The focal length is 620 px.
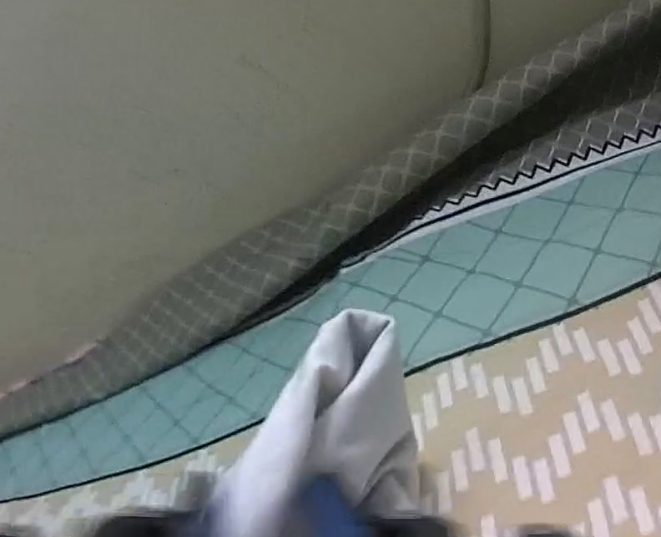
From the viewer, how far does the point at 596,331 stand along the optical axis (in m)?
0.201

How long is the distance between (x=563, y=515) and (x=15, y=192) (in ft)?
1.158

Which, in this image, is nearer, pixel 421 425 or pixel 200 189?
pixel 421 425

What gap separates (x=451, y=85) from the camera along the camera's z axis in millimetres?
339

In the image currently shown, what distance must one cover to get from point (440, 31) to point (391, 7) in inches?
1.17

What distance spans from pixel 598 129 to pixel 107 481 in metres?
0.295

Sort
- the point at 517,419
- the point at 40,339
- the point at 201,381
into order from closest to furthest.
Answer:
the point at 517,419
the point at 201,381
the point at 40,339

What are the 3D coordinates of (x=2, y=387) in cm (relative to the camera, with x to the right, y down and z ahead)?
(-26.4, 9.3, 44.5)

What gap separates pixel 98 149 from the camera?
0.347 metres

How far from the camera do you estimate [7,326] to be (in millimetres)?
414

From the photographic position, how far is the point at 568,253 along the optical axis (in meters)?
0.235

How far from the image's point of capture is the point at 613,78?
293 millimetres

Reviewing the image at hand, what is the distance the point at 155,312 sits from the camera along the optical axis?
372mm

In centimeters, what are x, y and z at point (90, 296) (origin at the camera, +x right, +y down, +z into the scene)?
(-16.5, 1.8, 40.5)

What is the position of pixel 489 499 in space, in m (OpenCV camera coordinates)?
(0.050, 0.068, 0.175)

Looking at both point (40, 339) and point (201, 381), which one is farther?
point (40, 339)

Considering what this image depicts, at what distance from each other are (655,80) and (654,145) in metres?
0.052

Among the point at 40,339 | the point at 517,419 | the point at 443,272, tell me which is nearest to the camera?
the point at 517,419

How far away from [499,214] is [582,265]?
5.4cm

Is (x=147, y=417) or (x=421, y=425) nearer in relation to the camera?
(x=421, y=425)

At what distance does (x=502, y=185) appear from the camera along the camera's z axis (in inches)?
11.17

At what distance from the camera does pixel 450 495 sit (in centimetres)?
18.3

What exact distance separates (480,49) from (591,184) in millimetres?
115
